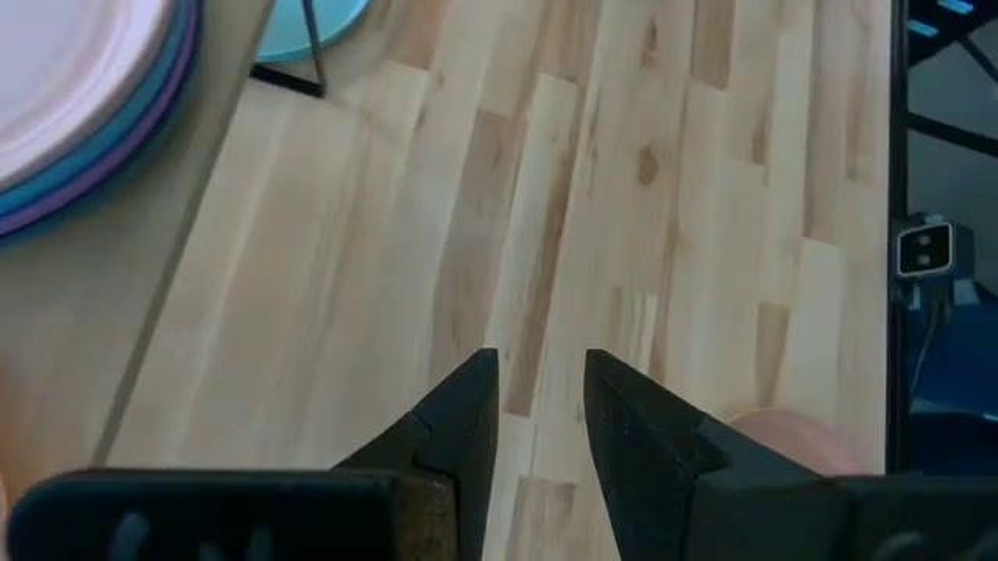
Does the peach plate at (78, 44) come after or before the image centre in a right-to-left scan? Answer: after
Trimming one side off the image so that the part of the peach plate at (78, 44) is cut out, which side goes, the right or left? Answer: left
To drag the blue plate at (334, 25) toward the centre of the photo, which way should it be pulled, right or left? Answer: right
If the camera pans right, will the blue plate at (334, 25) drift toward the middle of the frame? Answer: no
